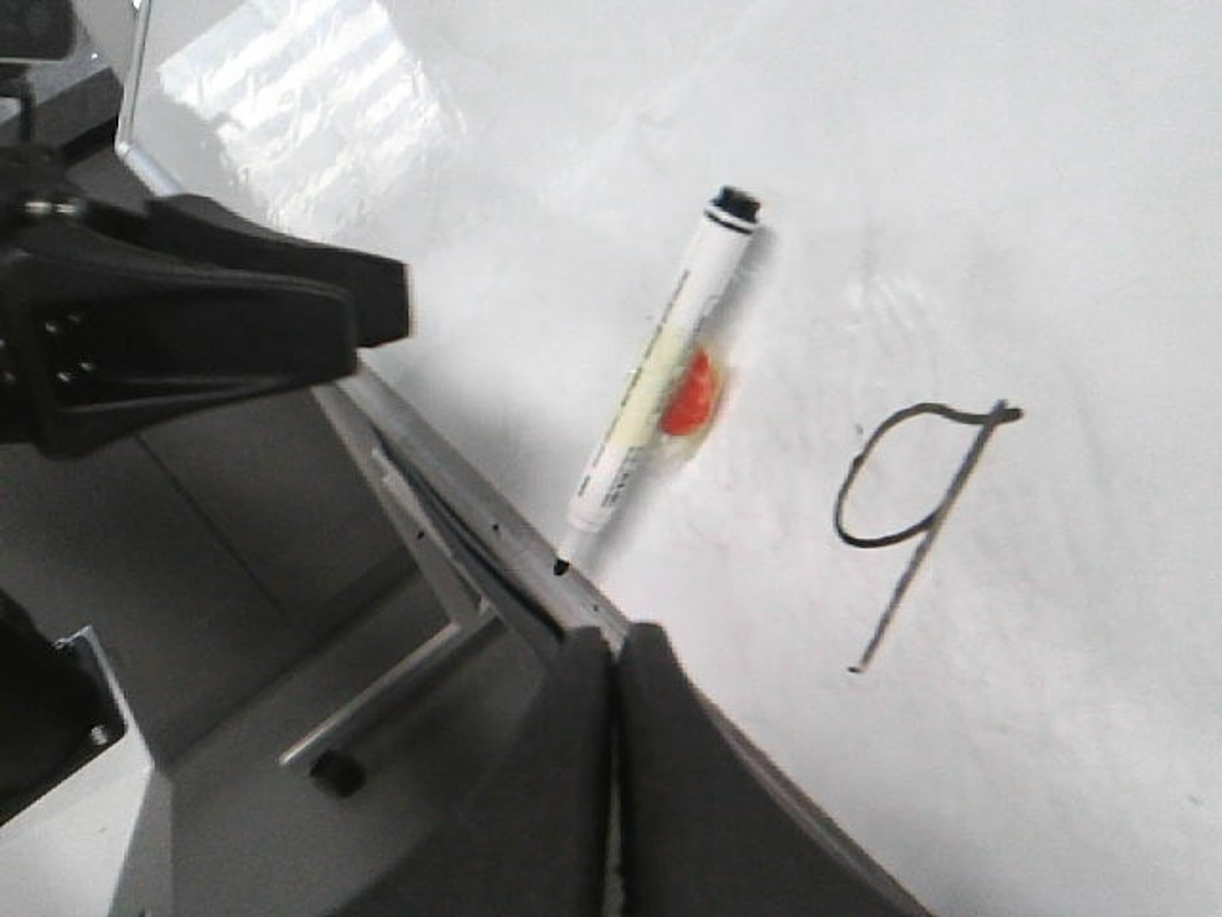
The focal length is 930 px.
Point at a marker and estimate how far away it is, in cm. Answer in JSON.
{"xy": [715, 253], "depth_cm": 26.3}
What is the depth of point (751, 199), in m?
0.26
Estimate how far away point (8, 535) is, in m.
1.07
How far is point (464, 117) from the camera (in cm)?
39.6
